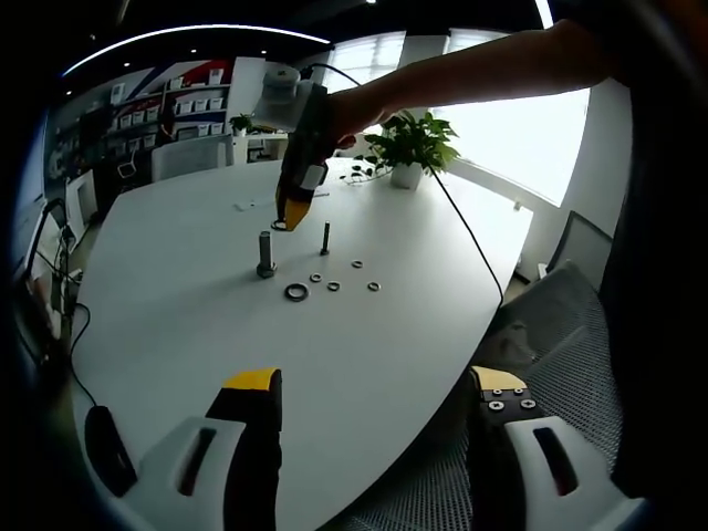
farthest of the surface at [364, 453] and the potted plant at [408, 149]: potted plant at [408, 149]
depth of the small upright bolt at [325, 237] (mm): 408
camera proximity the surface at [264, 342] vs the surface at [289, 448]: surface at [289, 448]
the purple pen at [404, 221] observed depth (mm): Not in this picture.
distance camera to the surface at [321, 100] (mm): 203
